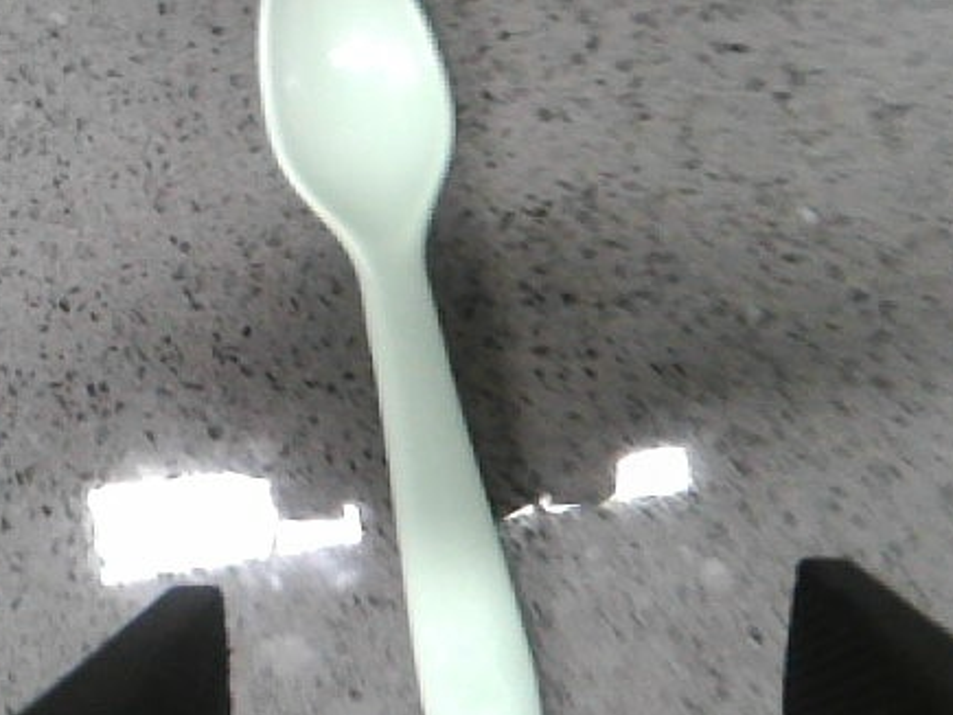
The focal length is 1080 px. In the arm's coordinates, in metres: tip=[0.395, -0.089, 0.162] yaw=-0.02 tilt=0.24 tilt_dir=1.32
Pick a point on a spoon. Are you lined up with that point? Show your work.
Spoon: at (356, 86)
Spot straight below the gripper: (471, 474)
Gap right in the image ~ -0.021 m
Gap up in the image ~ 0.068 m
Image right, in the arm's axes = (cos(yaw), sin(yaw)) = (cos(-0.02), sin(-0.02)) = (1.000, -0.020)
Image up, in the arm's axes = (-sin(yaw), cos(yaw)) = (0.020, 1.000)
Move = gap right * image right + gap up * image up = -0.021 * (1.000, -0.020) + 0.068 * (0.020, 1.000) = (-0.020, 0.068) m
Target = tip + move = (0.395, -0.089) + (-0.020, 0.068) = (0.375, -0.021) m
Distance to move = sqrt((-0.020)**2 + 0.068**2) = 0.071 m
Lined up (within 0.02 m)? 0.071 >= 0.02, so no
